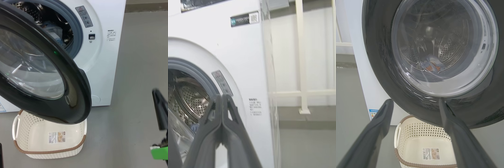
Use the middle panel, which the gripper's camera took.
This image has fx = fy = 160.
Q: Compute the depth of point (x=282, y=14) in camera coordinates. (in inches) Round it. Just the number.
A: 43
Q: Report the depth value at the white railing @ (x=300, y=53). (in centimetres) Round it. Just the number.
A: 111
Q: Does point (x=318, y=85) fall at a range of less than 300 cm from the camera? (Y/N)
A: Y
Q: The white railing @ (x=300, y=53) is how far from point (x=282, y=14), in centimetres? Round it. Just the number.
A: 28
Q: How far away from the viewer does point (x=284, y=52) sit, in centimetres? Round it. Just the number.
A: 116
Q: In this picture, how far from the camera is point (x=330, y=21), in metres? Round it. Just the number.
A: 1.10
